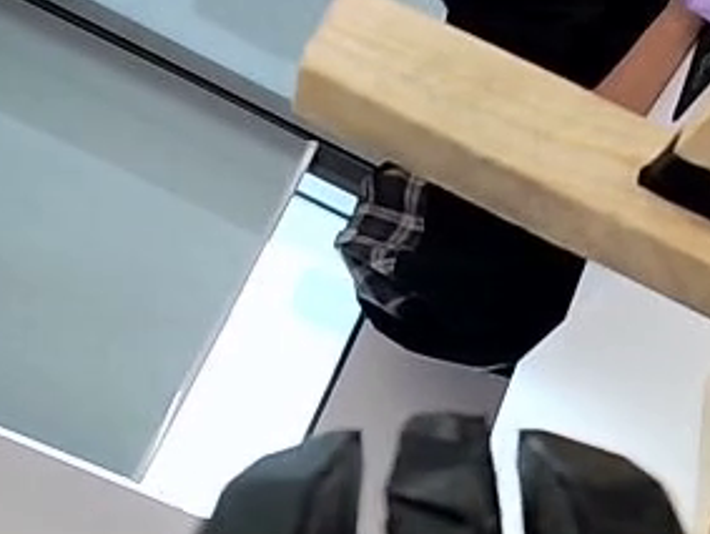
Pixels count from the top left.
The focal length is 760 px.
Q1. Is pixel (570, 239) in front of pixel (588, 8), as seen from the camera?
A) Yes
B) No
A1. A) Yes

Q2. What distance separates pixel (575, 8) from the camera?
A) 33.7 centimetres
B) 222.4 centimetres
C) 118.5 centimetres
D) 63.2 centimetres
A2. C) 118.5 centimetres

Q3. Which is farther away in this picture, pixel (297, 475) or pixel (513, 209)?
A) pixel (297, 475)
B) pixel (513, 209)
A3. B) pixel (513, 209)

Q4. What is the distance between pixel (575, 8) and pixel (553, 121), measured point to point?
A) 107.4 centimetres
B) 40.7 centimetres
C) 66.1 centimetres
A4. A) 107.4 centimetres

Q5. Guess how far pixel (548, 126) is from the lens.
A) 19.8 centimetres
B) 5.8 centimetres
C) 10.8 centimetres
D) 3.2 centimetres
A5. A) 19.8 centimetres

Q6. Work out how far pixel (553, 121) is from the camera's viewpoint.
A) 41.2 centimetres
B) 176.3 centimetres
C) 85.2 centimetres
D) 19.9 centimetres
A6. D) 19.9 centimetres

